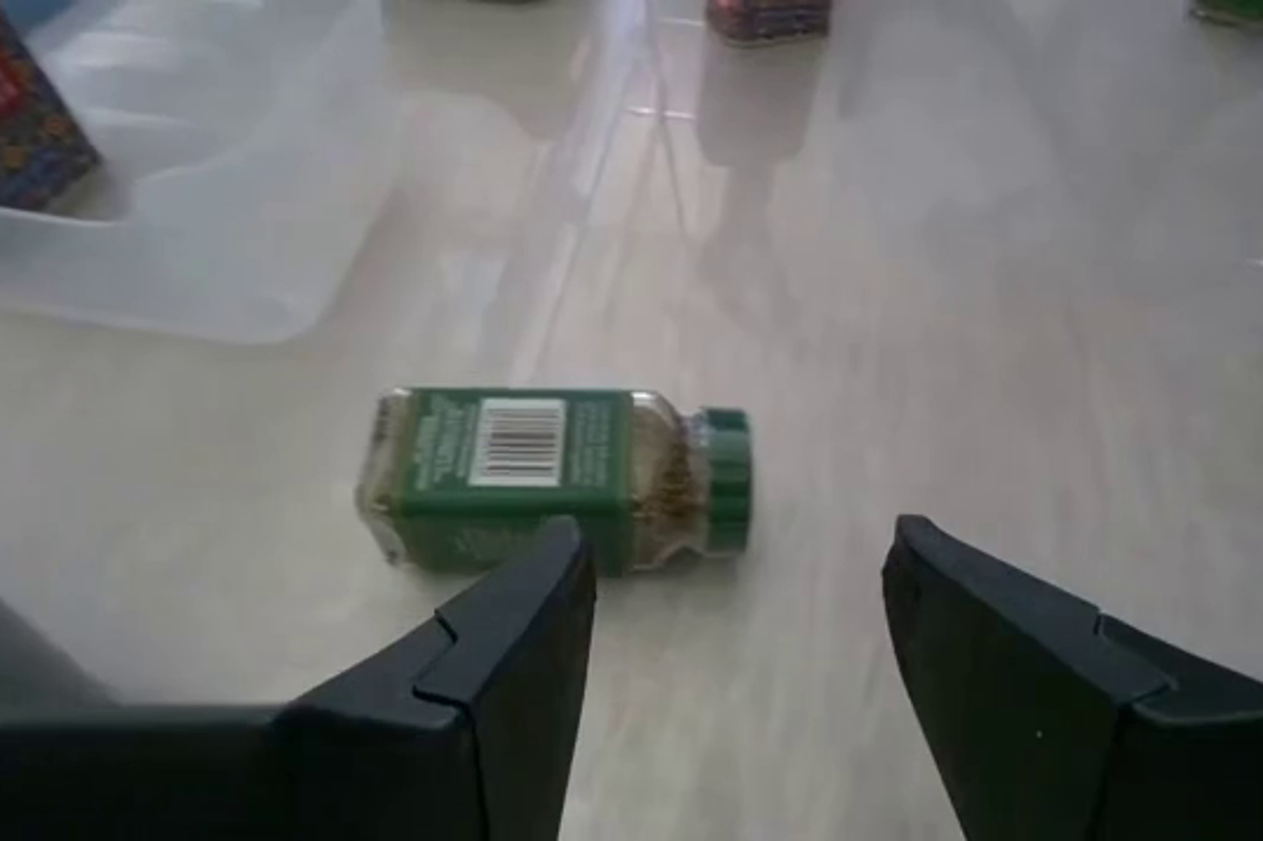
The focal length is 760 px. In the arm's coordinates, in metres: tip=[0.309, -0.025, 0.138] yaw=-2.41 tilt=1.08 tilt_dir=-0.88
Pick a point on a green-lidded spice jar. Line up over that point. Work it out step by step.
Green-lidded spice jar: pixel (555, 475)
Where the gripper would land: (673, 805)
Offset right in the picture ≈ -0.036 m
Offset up in the picture ≈ 0.068 m
Picture right, in the arm's axes = (cos(yaw), sin(yaw)) = (cos(-2.41), sin(-2.41)) = (-0.744, -0.668)
Picture up, in the arm's axes = (-sin(yaw), cos(yaw)) = (0.668, -0.744)
Move = offset right × picture right + offset up × picture up = -0.036 × (-0.744, -0.668) + 0.068 × (0.668, -0.744) = (0.072, -0.027) m
Target = tip + move = (0.309, -0.025) + (0.072, -0.027) = (0.381, -0.052) m
Distance to move = √(0.072² + (-0.027)²) = 0.077 m
Lined up already (within 0.02 m)? 0.077 ≥ 0.02, so no
